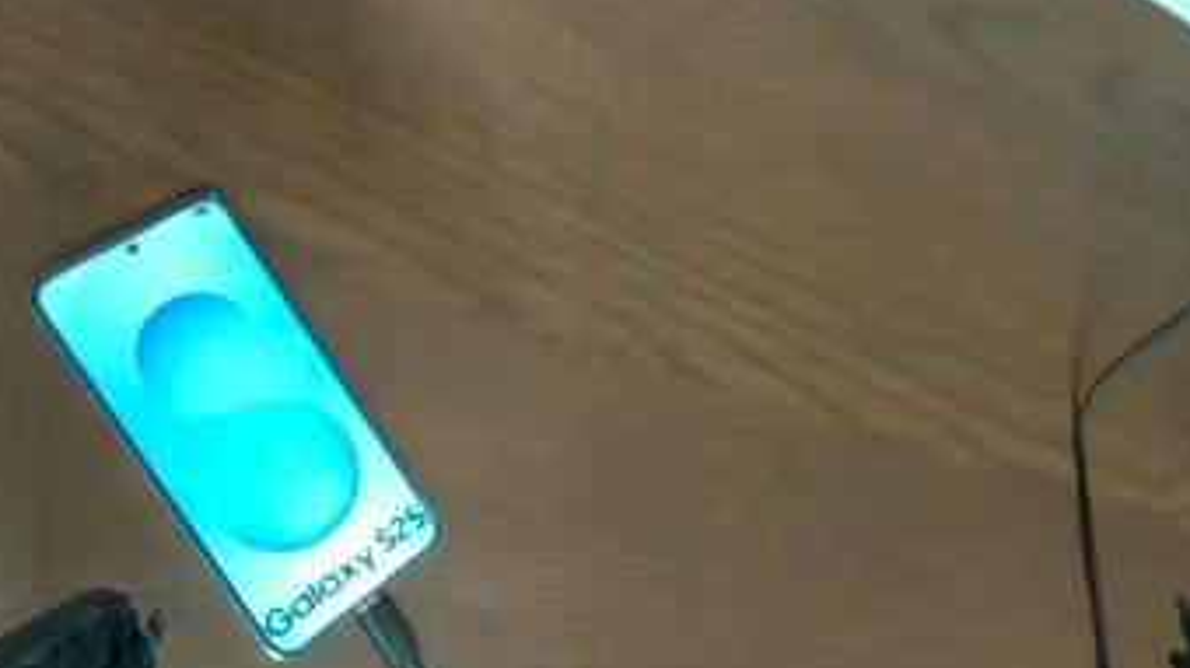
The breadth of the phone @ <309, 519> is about 67 mm.
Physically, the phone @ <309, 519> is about 148 mm in length.
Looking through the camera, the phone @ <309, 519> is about 380 mm away.
